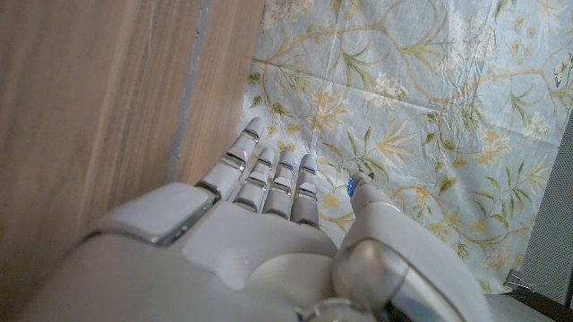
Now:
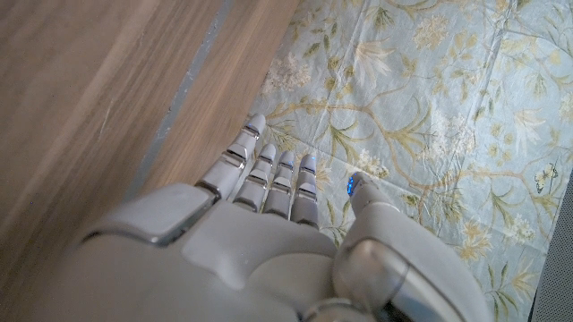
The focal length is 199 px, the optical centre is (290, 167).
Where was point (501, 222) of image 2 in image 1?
[520, 122]
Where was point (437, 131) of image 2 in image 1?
[455, 38]
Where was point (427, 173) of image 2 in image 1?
[446, 86]
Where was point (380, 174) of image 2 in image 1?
[399, 96]
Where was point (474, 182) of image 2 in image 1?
[493, 87]
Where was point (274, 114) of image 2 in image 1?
[281, 52]
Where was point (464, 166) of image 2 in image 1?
[483, 71]
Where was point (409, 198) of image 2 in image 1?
[429, 115]
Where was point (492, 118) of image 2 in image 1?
[515, 11]
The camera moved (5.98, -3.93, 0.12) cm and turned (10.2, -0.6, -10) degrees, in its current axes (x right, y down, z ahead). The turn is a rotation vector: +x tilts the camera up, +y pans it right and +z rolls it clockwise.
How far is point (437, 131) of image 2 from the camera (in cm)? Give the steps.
In image 1: (455, 38)
Lens distortion: small, but non-square pixels can throw off triangulation
Depth ~ 48.3 cm
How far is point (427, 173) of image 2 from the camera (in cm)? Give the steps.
In image 1: (446, 86)
Lens distortion: small, but non-square pixels can throw off triangulation
Depth ~ 48.5 cm
